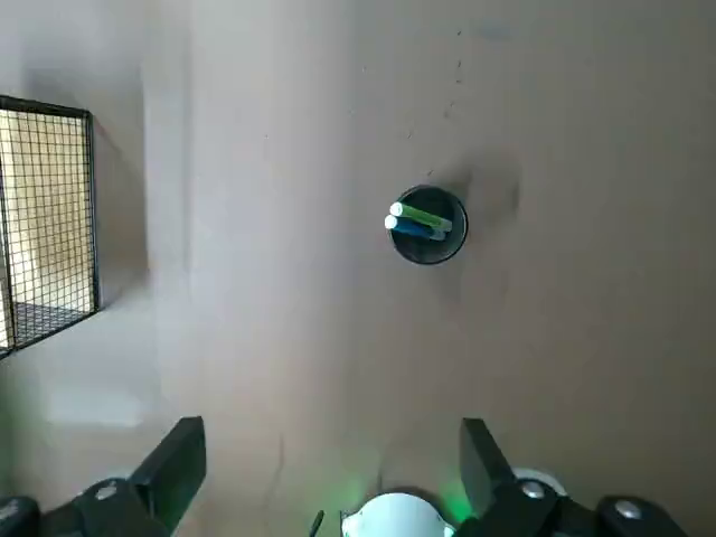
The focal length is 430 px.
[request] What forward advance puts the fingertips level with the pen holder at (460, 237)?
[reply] ~38.2cm.
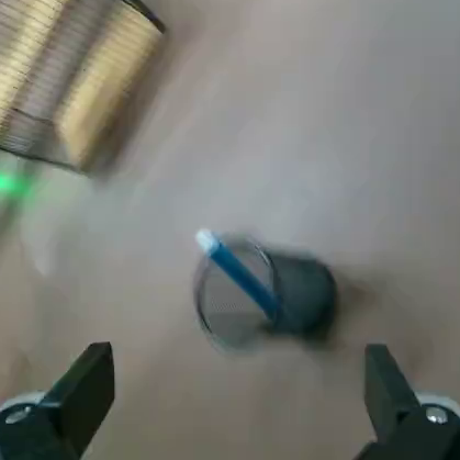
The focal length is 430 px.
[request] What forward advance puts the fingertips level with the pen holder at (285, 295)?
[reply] ~19.5cm.
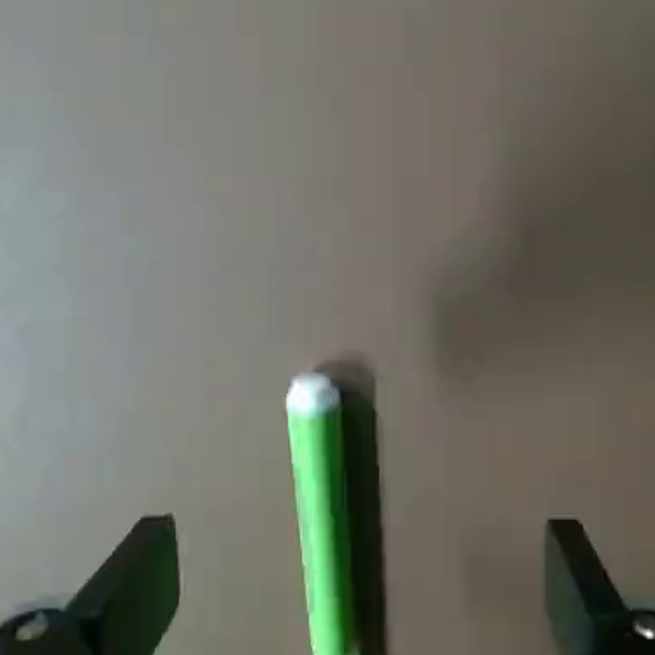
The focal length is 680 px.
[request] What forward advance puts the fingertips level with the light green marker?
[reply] ~4.3cm.
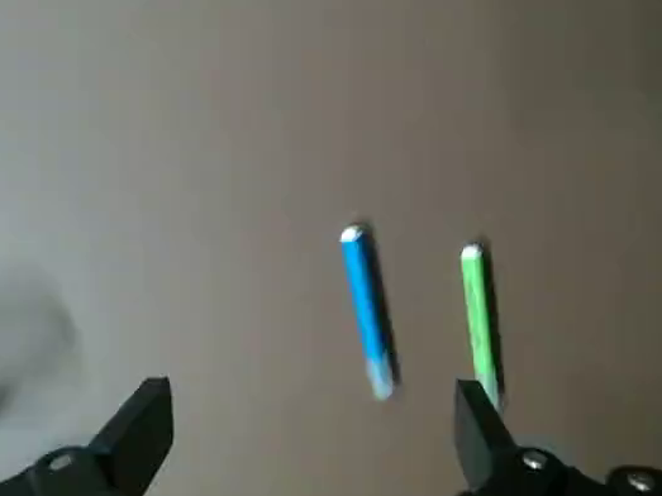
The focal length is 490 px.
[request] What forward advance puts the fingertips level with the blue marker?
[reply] ~20.7cm.
